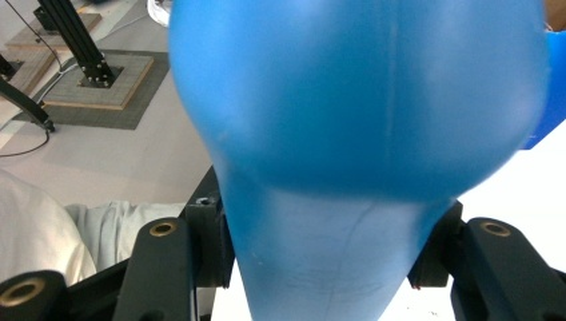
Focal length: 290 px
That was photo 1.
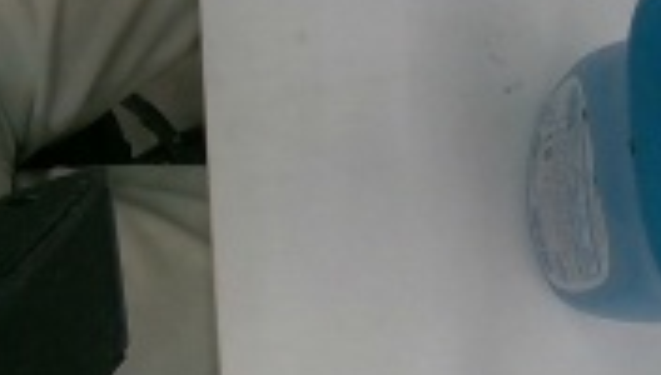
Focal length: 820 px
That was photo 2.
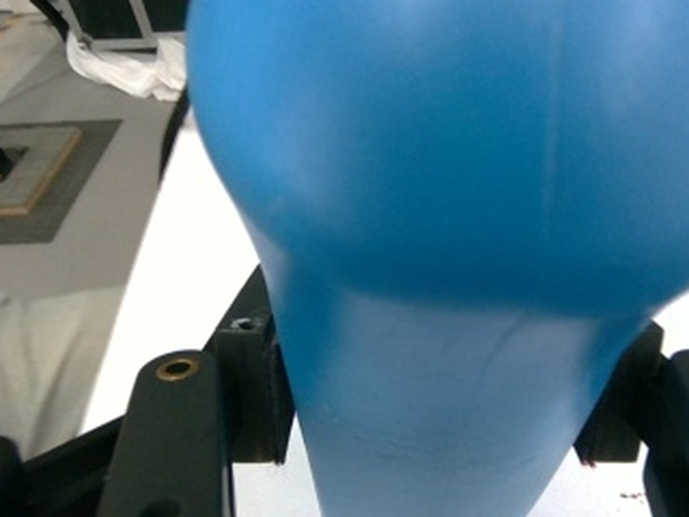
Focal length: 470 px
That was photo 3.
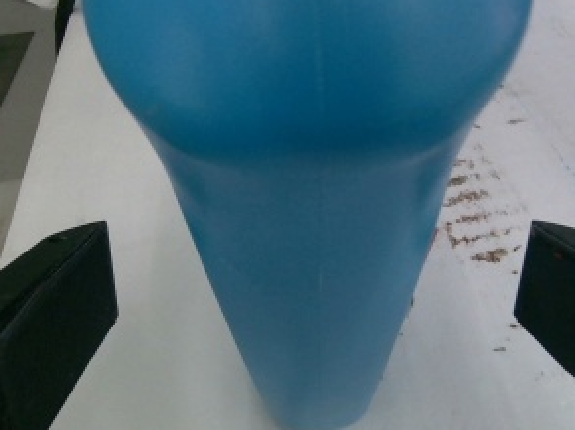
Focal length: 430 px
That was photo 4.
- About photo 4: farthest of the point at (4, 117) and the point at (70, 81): The point at (4, 117)
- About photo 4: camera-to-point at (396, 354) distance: 7.1 in
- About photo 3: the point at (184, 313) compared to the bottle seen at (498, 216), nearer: The bottle seen at (498, 216)
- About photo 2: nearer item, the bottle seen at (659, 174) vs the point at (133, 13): The bottle seen at (659, 174)
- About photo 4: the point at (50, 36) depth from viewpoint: 57.9 in
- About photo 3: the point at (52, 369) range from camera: 15.9 in
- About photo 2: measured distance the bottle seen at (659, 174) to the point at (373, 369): 7.3 in
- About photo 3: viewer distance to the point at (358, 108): 1.5 in
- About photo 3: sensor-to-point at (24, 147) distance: 59.4 in
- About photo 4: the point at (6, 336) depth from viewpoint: 2.3 in
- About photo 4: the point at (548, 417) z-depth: 6.4 in
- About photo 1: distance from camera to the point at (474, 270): 2.4 in
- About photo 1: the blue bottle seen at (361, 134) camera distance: 1.5 in
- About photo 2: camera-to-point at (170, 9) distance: 20.0 in
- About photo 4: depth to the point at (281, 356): 4.4 in
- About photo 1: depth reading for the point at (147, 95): 55.7 in
